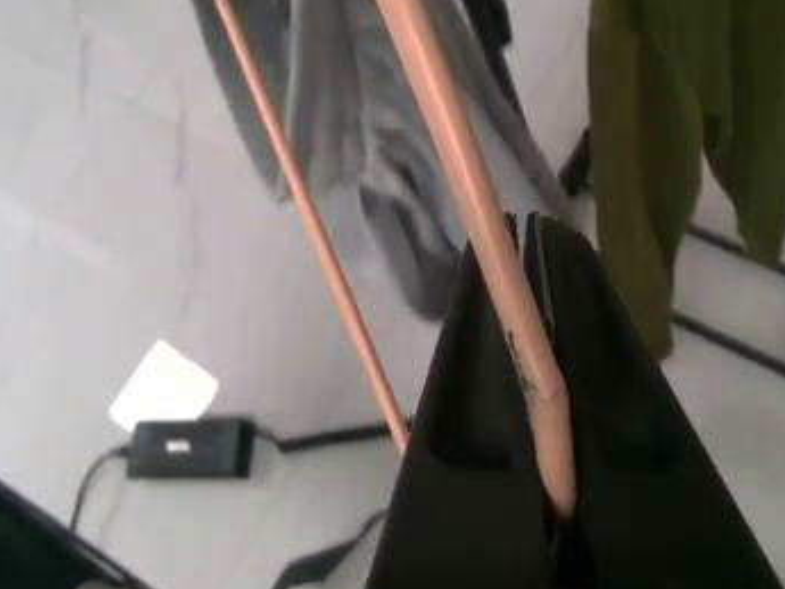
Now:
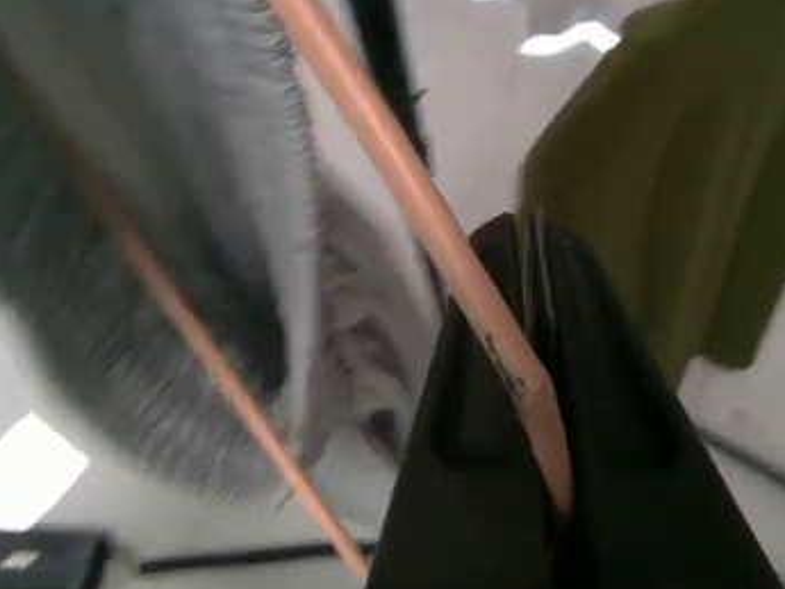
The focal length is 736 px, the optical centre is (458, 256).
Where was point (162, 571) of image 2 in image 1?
[302, 449]
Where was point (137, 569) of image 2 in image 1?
[279, 449]
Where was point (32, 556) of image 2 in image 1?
[185, 444]
